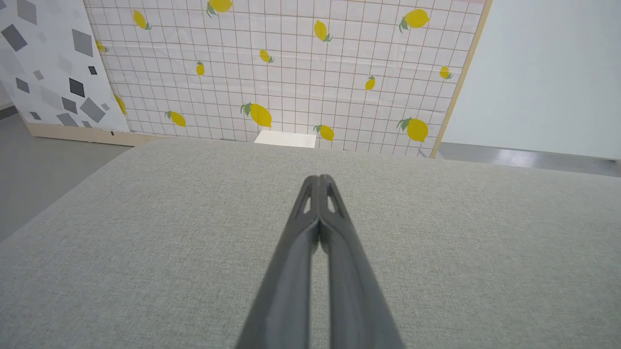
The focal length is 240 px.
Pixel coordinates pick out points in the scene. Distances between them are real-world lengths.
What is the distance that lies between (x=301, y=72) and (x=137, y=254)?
70.8 centimetres

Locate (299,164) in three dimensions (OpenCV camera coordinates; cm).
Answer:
(-1.5, -0.2, 35.1)

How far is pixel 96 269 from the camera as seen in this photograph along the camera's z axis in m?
0.20

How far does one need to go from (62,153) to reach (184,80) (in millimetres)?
683

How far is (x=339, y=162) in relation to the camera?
365mm

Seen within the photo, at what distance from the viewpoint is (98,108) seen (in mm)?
927

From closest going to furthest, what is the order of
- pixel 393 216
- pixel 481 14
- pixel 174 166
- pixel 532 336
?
pixel 532 336 < pixel 393 216 < pixel 174 166 < pixel 481 14

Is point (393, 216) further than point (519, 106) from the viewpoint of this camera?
No

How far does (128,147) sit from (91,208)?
93.2cm

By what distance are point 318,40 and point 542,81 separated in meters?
0.90

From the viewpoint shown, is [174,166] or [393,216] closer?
[393,216]

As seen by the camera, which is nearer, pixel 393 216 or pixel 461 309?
pixel 461 309

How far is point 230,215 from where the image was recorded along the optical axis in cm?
25.4

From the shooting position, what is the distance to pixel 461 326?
6.71 inches

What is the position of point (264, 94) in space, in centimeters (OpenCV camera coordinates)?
(-16.1, -25.2, 83.9)

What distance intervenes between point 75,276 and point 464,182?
44.9 centimetres

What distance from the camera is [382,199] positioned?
0.943ft

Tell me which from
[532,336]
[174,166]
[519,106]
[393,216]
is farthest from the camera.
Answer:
[519,106]

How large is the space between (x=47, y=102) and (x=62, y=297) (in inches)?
48.37

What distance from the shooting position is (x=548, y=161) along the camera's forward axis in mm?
1073

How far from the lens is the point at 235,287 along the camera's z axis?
18.9cm

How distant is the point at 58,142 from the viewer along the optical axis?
1.04 m

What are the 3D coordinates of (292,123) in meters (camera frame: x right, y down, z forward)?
(-0.065, -0.159, 0.893)
